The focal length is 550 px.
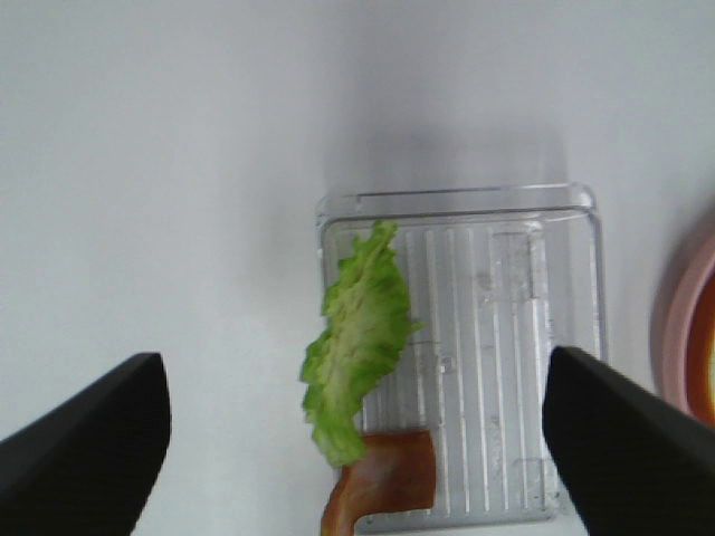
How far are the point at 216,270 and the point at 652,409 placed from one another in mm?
242

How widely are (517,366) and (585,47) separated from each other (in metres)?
0.18

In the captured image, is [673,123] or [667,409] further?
[673,123]

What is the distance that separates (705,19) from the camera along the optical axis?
31.2 centimetres

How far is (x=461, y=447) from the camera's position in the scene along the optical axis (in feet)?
1.02

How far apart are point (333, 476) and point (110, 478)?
0.23m

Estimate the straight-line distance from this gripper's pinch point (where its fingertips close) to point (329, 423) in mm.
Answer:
109

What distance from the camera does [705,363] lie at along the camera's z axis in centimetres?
29.6

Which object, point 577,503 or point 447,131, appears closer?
point 577,503

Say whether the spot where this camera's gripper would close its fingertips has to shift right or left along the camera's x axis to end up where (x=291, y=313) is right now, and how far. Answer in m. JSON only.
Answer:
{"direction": "left", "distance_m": 0.035}

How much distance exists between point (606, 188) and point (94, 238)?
0.28 meters

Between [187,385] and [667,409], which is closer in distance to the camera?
[667,409]

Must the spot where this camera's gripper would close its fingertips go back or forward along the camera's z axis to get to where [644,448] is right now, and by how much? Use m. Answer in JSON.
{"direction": "back", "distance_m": 0.036}

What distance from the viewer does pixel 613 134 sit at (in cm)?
31.1

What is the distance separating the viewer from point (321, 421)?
0.22 meters

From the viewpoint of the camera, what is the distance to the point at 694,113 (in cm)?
31.3

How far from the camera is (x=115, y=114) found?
0.961 ft

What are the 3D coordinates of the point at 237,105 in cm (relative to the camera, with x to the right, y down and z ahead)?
(-6.3, -7.4, 29.7)

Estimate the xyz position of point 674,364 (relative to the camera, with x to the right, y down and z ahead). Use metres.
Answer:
(0.171, 0.065, 0.298)

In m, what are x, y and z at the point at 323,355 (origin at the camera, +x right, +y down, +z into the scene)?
(-0.013, 0.044, 0.217)

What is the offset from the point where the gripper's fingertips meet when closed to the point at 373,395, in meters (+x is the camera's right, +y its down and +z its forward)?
(0.010, 0.053, 0.186)

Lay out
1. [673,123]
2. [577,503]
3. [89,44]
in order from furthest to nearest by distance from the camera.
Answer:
[673,123]
[89,44]
[577,503]

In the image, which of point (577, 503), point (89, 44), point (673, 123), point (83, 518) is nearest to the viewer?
point (83, 518)

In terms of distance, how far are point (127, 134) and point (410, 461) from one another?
0.763ft

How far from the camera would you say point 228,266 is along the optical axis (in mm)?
299

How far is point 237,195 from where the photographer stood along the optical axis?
0.979ft

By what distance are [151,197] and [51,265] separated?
0.06 meters
